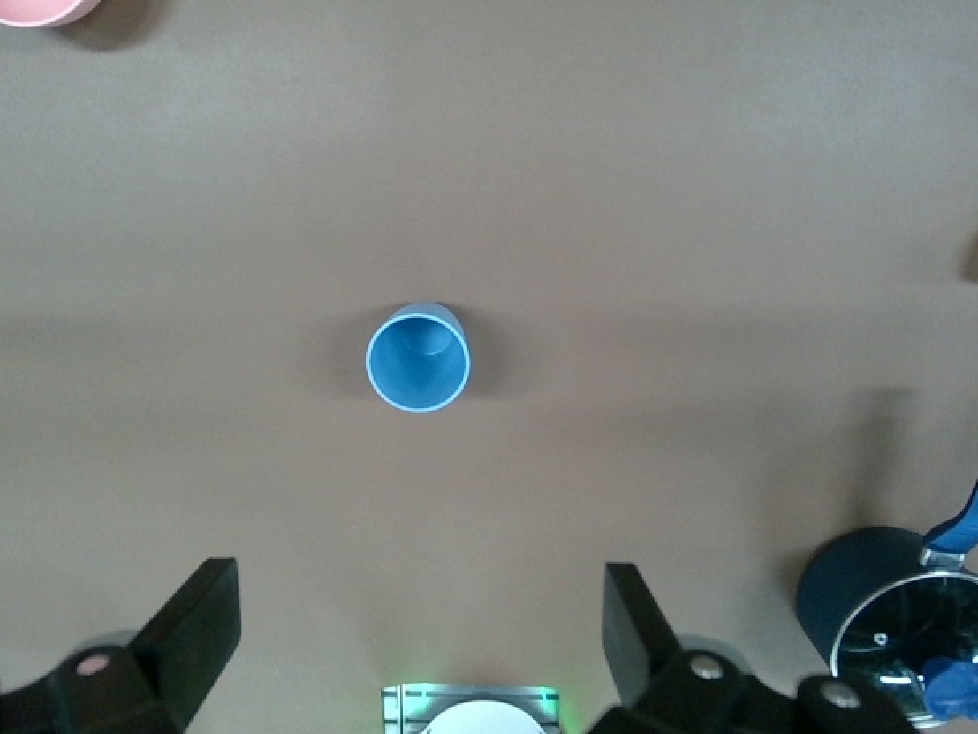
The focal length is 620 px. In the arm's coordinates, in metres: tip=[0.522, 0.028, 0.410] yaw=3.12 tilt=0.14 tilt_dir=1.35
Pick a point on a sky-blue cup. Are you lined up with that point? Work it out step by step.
Sky-blue cup: pixel (419, 357)
Where the gripper would land: (463, 301)
Gap right in the picture ≈ -0.042 m
Gap up in the picture ≈ -0.051 m
Picture right, in the arm's axes = (cos(yaw), sin(yaw)) = (cos(3.12), sin(3.12)) = (-1.000, 0.022)
Picture up, in the arm's axes = (-sin(yaw), cos(yaw)) = (-0.022, -1.000)
Move = gap right × picture right + gap up × picture up = -0.042 × (-1.000, 0.022) + (-0.051) × (-0.022, -1.000) = (0.043, 0.050) m
Goal = tip + move = (0.522, 0.028) + (0.043, 0.050) = (0.565, 0.078) m
Distance to move = √(0.043² + 0.050²) = 0.066 m
Lined up (within 0.02 m)? 0.066 ≥ 0.02, so no
